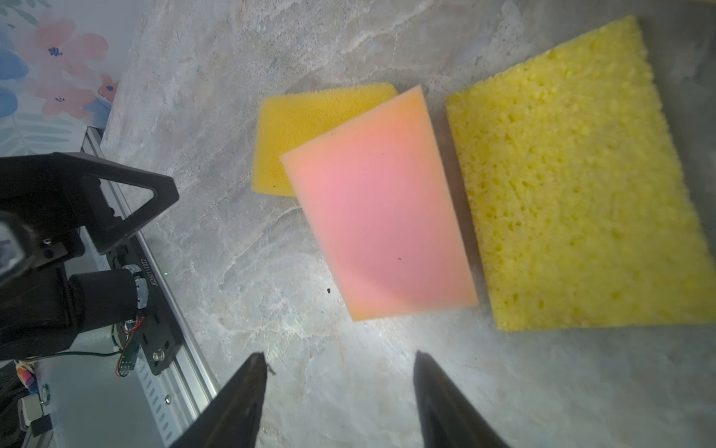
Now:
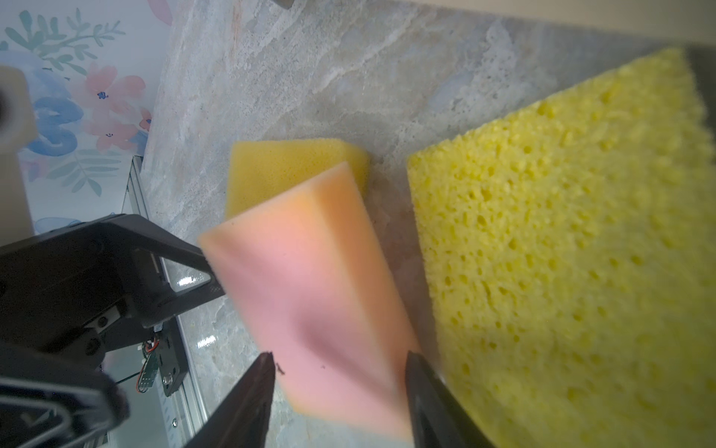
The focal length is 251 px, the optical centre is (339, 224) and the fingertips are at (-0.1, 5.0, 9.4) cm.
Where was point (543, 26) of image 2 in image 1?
[543, 4]
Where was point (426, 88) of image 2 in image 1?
[453, 48]
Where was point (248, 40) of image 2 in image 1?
[261, 3]
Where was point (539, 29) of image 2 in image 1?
[540, 6]
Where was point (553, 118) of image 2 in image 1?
[558, 61]
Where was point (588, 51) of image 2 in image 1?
[573, 22]
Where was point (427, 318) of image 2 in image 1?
[467, 216]
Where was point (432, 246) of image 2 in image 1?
[470, 161]
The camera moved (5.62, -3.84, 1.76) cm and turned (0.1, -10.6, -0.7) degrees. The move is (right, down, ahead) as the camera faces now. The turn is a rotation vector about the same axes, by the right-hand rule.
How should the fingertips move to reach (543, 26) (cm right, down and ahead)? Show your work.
In image 1: (543, 4)
Lens distortion: small
Corrected for the turn = (543, 4) rotated by (-0.1, 10.6, 0.7) degrees = (638, -36)
Parallax in x = 638 − 543 = 95 px
Pixels from centre = 638 − 339 = 299 px
Depth = (focal length × move right − pixels from centre × move ahead) ÷ parallax = (251 × 5.62 − 299 × 1.76) ÷ 95 = (1410.62 − 526.24) ÷ 95 = 884.38 ÷ 95 = 9.3 cm
Right of the camera ≈ 7.6 cm
Down from the camera ≈ -6.9 cm
From the fingertips = (right, down, depth) − fingertips = (7.6, -6.9, 9.3) − (-0.1, 5.0, 9.4) = (7.7, -11.9, -0.1) cm
Would the fingertips close on that exact spot? no
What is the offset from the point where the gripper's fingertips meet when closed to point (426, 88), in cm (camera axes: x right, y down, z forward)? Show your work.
In image 1: (453, 48)
Lens distortion: small
Corrected for the turn = (453, 48) rotated by (-0.1, 10.6, 0.7) degrees = (517, 31)
Parallax in x = 517 − 426 = 91 px
Pixels from centre = 517 − 339 = 178 px
Depth = (focal length × move right − pixels from centre × move ahead) ÷ parallax = (251 × 5.62 − 178 × 1.76) ÷ 91 = (1410.62 − 313.28) ÷ 91 = 1097.34 ÷ 91 = 12.1 cm
Right of the camera ≈ 4.2 cm
Down from the camera ≈ -6.1 cm
From the fingertips = (right, down, depth) − fingertips = (4.2, -6.1, 12.1) − (-0.1, 5.0, 9.4) = (4.3, -11.1, 2.7) cm
Would the fingertips close on that exact spot? no
